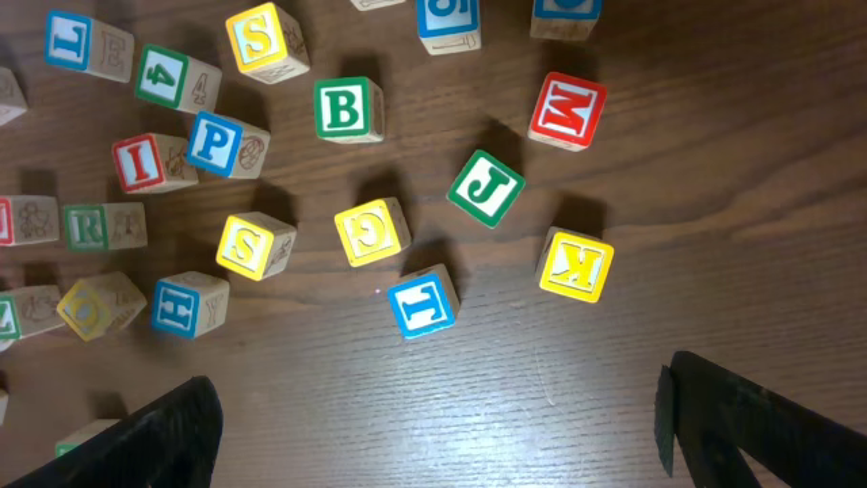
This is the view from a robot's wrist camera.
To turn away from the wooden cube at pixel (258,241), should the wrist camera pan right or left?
right
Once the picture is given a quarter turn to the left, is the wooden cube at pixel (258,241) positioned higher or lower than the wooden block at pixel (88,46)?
higher
